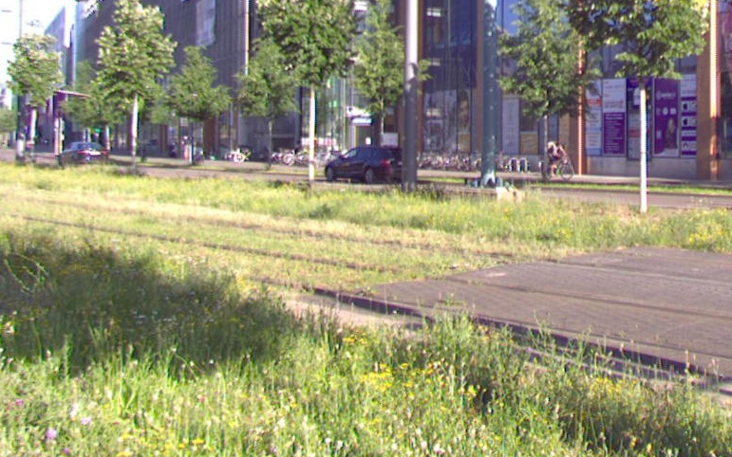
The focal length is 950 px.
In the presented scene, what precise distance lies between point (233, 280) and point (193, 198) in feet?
53.2

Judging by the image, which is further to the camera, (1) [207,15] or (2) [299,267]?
(1) [207,15]

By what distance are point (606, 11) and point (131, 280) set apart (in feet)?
35.3

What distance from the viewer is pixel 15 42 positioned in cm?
4331

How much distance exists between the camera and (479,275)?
11.5 meters

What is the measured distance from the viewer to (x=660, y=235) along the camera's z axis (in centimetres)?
1477

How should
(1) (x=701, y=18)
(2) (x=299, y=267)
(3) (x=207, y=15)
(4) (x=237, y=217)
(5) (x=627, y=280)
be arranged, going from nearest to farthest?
(5) (x=627, y=280) < (2) (x=299, y=267) < (1) (x=701, y=18) < (4) (x=237, y=217) < (3) (x=207, y=15)

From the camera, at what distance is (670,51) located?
16.4 metres

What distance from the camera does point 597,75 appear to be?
114 ft

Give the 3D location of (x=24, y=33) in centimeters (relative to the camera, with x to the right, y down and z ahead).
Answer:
(-1553, -890, 4672)

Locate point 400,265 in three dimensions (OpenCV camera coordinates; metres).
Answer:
(0.49, 0.48, 12.94)

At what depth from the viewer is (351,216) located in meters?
19.7

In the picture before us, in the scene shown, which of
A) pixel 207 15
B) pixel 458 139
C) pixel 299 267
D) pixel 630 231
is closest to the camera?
pixel 299 267

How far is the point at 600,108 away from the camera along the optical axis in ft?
137

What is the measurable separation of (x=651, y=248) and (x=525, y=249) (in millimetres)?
1974

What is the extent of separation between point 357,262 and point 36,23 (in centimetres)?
3412

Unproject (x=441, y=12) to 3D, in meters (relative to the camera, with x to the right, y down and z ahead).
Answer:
(4.58, -12.70, 56.86)

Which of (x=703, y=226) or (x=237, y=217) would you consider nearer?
(x=703, y=226)

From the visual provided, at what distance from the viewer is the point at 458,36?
171 ft

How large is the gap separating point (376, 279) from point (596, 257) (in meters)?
3.60

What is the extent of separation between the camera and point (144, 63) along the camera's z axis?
34.2 meters

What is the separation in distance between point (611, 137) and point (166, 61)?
1915 centimetres

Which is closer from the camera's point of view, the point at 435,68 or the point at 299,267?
the point at 299,267
